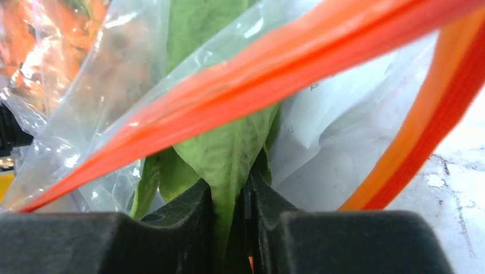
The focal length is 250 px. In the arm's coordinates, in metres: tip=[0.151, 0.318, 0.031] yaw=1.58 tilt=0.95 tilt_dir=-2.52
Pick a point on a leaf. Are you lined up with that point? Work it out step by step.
Leaf: at (219, 152)
Spot straight below the gripper: (252, 163)
Error right in the image ≈ 0.017 m (measured in the arm's xy plane; from this camera angle, the point appears left of the landing spot)
Error up in the image ≈ 0.018 m
Image right, in the arm's axes = (cos(yaw), sin(yaw)) = (cos(1.58), sin(1.58)) = (-0.009, 1.000)
Image up, in the arm's axes = (-sin(yaw), cos(yaw)) = (-1.000, -0.009)
Move = error right × image right + error up × image up = 0.017 × (-0.009, 1.000) + 0.018 × (-1.000, -0.009) = (-0.018, 0.017) m
Target = tip + move = (0.151, 0.318) + (-0.018, 0.017) = (0.133, 0.335) m
Distance to move = √((-0.018)² + 0.017²) = 0.025 m
Lined up (within 0.02 m)? 0.025 ≥ 0.02, so no
